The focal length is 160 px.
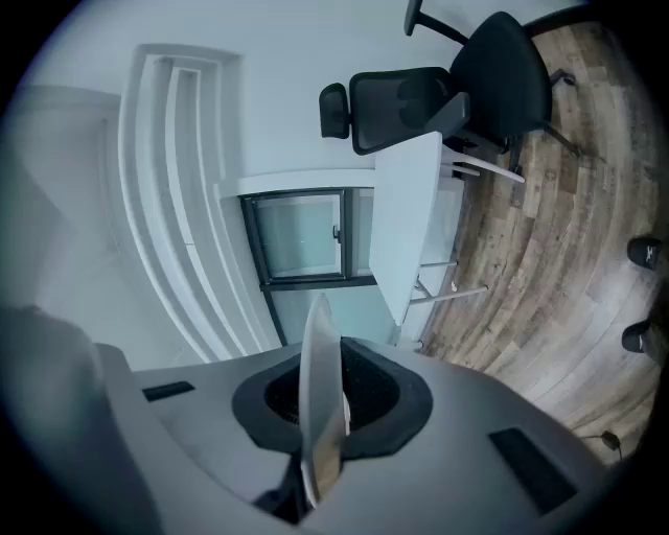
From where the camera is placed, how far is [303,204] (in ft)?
4.132

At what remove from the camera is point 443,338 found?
125.8 cm

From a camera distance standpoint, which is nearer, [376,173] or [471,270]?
[376,173]

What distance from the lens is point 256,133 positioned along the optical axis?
2.441ft

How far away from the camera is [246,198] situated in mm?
1124

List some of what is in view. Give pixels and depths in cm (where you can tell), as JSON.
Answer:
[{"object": "white plate", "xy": [317, 355]}, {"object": "black chair", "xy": [460, 84]}, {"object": "long white table", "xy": [409, 226], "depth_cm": 56.1}, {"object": "wood floor", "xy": [554, 273]}]

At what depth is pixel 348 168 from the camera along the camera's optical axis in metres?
0.881

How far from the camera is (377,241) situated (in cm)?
96.2

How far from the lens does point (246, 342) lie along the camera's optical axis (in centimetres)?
143.3

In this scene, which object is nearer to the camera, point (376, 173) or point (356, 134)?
point (356, 134)

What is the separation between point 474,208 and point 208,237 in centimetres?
201.5

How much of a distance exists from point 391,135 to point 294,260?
1.262 metres

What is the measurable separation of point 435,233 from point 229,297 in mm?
1840

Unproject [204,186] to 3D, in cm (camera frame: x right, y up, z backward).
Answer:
(-91.8, 54.3, -84.9)

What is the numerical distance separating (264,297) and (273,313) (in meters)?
0.277

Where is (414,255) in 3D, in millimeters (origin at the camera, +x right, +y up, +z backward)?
(288, 32, -543)

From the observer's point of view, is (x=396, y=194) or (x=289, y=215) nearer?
(x=396, y=194)

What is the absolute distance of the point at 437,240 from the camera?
3.800ft
